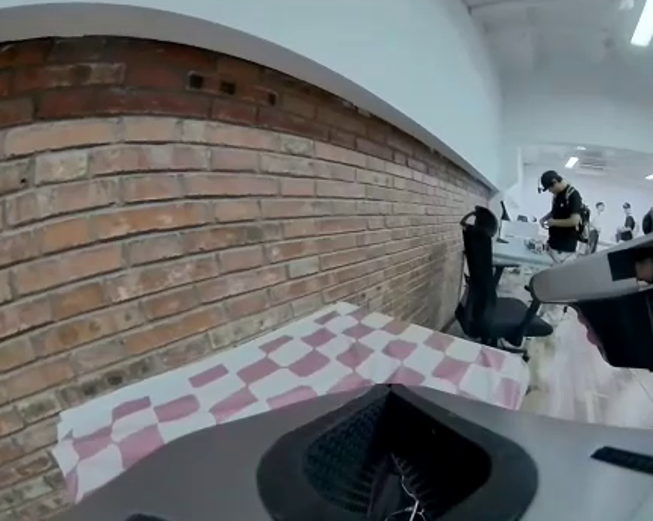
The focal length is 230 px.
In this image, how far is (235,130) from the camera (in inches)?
19.99

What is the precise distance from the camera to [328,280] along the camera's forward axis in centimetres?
76.9

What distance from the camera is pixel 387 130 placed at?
867 mm

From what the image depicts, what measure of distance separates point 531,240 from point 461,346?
7.070ft

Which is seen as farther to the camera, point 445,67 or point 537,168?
point 537,168

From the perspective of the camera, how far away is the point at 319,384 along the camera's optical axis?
417 millimetres

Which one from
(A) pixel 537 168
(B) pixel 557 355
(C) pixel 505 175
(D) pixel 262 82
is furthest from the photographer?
(A) pixel 537 168

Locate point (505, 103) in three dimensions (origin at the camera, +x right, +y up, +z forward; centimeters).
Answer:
(219.9, 216.1, 207.8)

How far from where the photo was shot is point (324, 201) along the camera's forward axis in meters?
0.716

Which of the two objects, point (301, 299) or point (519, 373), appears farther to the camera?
point (301, 299)

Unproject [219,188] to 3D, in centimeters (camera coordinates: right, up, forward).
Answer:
(-24.6, 16.3, 51.3)

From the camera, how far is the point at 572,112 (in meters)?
1.495

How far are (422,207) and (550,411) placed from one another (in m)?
1.441

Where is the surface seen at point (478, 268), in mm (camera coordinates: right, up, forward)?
(827, -36, 1072)

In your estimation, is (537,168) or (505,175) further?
(537,168)

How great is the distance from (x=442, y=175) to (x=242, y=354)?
4.695 ft

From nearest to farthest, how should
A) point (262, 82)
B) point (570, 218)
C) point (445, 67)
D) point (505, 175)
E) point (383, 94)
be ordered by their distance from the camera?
point (262, 82)
point (383, 94)
point (445, 67)
point (570, 218)
point (505, 175)

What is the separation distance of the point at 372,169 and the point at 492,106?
6.761ft

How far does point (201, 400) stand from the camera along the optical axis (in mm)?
385

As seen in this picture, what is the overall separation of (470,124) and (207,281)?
172.1cm

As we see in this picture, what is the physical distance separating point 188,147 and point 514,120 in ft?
11.391

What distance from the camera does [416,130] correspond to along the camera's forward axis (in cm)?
85.0

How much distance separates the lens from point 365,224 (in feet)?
2.812
